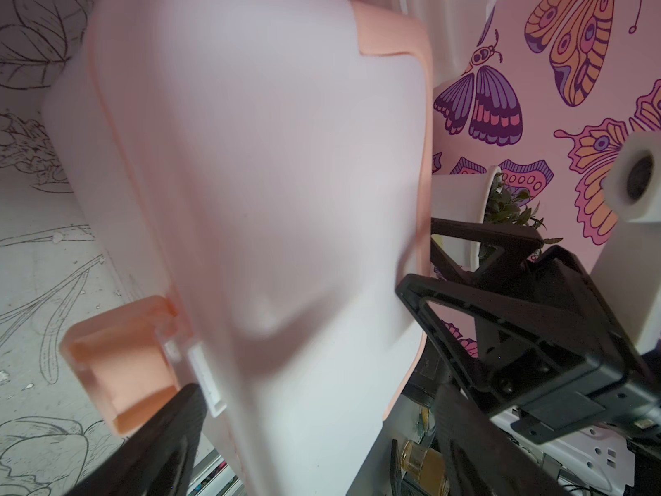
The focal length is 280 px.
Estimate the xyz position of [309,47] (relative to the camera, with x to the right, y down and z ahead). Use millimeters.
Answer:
(-6, -51, 75)

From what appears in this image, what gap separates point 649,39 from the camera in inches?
15.90

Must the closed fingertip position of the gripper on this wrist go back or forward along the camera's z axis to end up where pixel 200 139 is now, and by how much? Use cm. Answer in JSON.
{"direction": "back", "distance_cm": 3.4}

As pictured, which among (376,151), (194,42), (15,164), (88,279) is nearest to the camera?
(194,42)

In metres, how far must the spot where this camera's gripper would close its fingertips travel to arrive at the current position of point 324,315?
0.027

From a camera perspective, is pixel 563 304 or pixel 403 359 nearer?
pixel 563 304

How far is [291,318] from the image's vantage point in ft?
0.299

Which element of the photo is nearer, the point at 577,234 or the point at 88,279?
the point at 88,279

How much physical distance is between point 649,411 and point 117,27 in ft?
0.709

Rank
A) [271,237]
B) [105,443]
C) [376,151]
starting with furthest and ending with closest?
1. [105,443]
2. [376,151]
3. [271,237]

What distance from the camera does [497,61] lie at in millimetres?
509

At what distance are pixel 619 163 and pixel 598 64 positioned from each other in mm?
461

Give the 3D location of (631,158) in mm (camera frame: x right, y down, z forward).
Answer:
(145, -41, 138)

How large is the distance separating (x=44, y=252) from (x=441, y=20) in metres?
0.258

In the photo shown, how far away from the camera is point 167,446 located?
66mm

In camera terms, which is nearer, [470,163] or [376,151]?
[376,151]

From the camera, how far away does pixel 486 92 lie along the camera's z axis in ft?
1.745

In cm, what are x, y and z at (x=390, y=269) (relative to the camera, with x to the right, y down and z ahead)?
(2.9, 1.0, 13.9)

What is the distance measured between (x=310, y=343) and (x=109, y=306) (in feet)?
0.518

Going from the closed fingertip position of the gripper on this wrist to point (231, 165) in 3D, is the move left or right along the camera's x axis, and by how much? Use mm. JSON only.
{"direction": "left", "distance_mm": 21}

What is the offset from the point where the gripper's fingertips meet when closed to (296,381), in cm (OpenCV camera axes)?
(-1.0, -0.4, 0.4)

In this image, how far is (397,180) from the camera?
0.404 ft

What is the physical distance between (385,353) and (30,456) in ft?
0.709

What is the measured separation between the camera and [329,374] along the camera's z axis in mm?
114

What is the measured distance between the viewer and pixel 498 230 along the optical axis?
19.2 cm

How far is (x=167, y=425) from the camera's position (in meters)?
0.068

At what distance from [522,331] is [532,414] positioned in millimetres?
45
